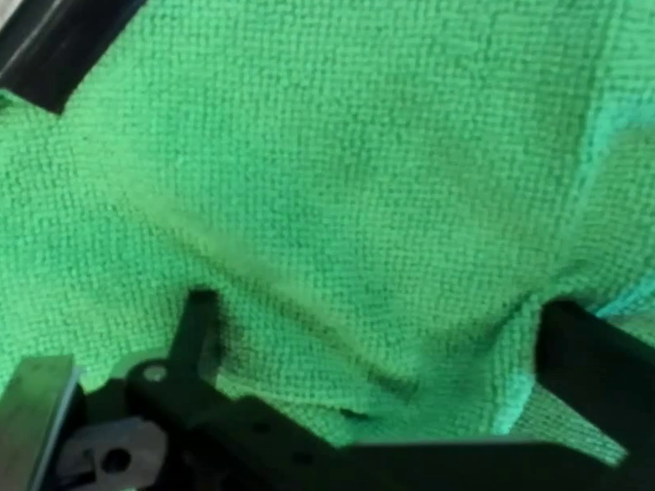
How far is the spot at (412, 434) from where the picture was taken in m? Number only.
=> 0.165
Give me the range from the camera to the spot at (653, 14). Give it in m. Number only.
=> 0.130
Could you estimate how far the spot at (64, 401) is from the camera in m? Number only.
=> 0.099
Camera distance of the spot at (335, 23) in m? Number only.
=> 0.134
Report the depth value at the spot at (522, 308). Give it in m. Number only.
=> 0.152
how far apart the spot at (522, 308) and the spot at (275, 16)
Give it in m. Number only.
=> 0.093
